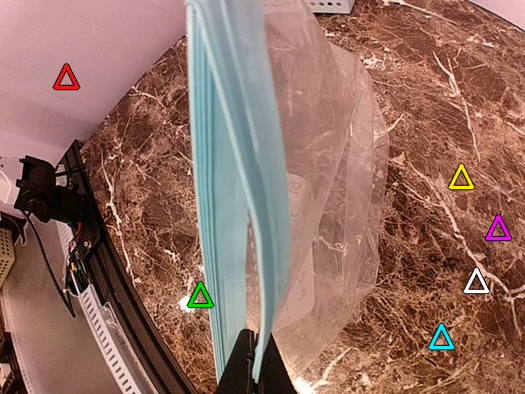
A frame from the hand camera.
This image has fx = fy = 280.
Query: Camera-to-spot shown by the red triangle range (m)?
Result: 0.465
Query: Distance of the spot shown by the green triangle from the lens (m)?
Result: 0.322
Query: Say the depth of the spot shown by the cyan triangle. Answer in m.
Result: 0.208
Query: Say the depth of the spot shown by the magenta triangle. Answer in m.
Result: 0.214
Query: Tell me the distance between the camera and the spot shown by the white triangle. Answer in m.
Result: 0.210
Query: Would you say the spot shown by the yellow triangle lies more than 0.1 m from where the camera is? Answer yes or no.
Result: yes
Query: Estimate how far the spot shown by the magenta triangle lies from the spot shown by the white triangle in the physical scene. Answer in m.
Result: 0.062
